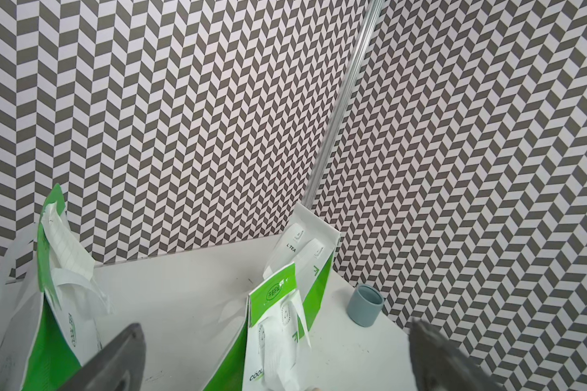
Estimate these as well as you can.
the grey-blue cup long side: 3.9 inches
